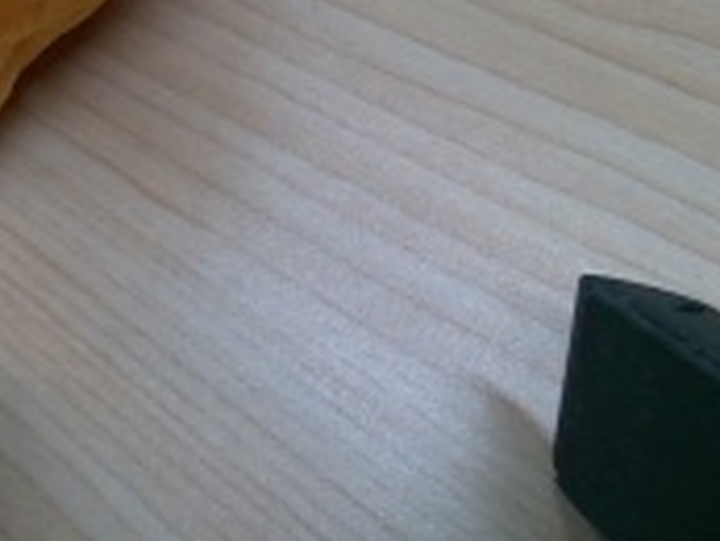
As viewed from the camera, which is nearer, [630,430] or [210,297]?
[630,430]

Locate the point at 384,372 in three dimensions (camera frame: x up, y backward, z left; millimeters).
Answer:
(-12, -113, -3)

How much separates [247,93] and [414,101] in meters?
0.024

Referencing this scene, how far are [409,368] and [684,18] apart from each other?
76 millimetres

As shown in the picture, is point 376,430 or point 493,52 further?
point 493,52

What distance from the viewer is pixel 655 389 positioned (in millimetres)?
84

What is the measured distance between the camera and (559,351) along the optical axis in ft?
0.391

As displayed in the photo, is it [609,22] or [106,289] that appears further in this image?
[609,22]

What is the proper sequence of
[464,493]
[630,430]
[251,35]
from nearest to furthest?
1. [630,430]
2. [464,493]
3. [251,35]

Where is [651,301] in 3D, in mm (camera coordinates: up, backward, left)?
(-3, -91, -26)

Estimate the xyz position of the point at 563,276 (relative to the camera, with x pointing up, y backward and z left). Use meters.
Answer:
(-0.001, -0.125, -0.025)

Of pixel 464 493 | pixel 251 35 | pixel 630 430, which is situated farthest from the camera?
pixel 251 35

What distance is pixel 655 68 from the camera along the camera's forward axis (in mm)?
146

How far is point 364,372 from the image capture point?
0.112 m

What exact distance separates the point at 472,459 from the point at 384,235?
3.1cm

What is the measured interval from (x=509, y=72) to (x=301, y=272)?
0.154 ft

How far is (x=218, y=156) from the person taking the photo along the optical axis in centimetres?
12.4

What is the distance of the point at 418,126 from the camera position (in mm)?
132

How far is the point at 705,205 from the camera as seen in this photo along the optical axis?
0.442 ft

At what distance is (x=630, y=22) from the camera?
0.150m

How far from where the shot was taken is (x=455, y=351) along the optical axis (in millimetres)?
116

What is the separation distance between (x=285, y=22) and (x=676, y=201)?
6.0cm

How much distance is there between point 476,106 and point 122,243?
2.17 inches
